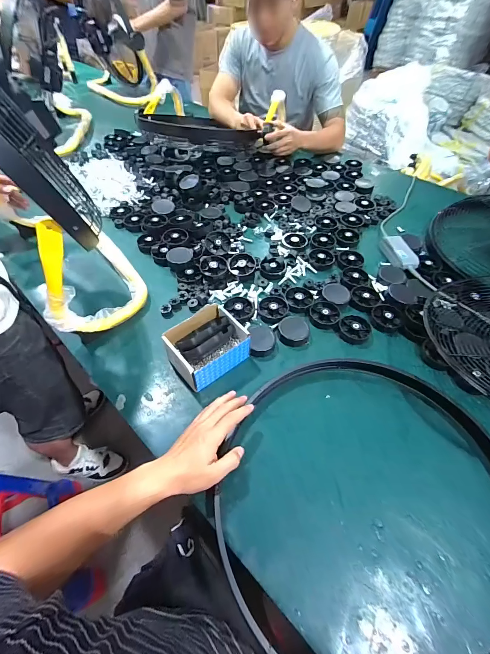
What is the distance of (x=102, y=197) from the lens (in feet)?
3.00

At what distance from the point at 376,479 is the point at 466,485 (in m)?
0.13

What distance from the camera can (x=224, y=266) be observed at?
2.357 feet

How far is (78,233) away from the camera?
475 mm

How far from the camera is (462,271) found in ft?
2.35

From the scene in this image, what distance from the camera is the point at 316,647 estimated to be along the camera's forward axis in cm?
34.1

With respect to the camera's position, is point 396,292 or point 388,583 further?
point 396,292

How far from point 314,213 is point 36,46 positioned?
1.13 metres

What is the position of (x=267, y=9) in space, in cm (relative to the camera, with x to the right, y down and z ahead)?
(7.5, -104.6, 97.4)

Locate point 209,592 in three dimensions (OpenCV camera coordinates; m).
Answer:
(-0.052, 0.390, 0.435)

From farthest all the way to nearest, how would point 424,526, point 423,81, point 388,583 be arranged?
point 423,81, point 424,526, point 388,583

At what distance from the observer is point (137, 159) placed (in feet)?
3.56

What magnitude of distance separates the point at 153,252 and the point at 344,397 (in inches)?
22.91

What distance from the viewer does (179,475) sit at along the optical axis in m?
0.40

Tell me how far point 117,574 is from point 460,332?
3.780ft

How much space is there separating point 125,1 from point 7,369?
1870mm

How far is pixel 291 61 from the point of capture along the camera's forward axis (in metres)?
1.10

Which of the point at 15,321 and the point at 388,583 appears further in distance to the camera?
the point at 15,321

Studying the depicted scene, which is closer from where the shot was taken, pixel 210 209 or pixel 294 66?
pixel 210 209

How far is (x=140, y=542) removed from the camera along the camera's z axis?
0.97 metres

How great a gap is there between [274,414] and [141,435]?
228 mm

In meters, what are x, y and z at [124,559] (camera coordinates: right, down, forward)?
(-0.380, 0.730, 0.931)

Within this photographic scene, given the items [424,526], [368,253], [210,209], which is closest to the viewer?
[424,526]
